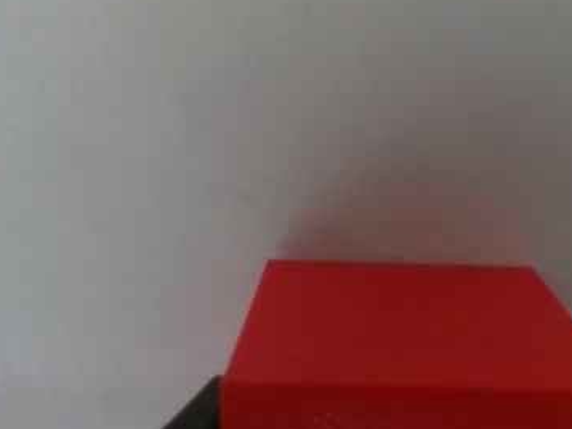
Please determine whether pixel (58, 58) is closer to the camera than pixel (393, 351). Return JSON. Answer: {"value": false}
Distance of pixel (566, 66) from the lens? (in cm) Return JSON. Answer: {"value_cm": 12.1}
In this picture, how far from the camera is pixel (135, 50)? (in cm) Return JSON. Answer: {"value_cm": 13.1}
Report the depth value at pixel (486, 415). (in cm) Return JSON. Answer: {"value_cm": 8.3}
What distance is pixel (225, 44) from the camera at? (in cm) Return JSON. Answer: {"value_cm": 12.9}
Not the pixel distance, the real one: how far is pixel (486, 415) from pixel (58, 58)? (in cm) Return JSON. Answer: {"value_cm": 9.6}
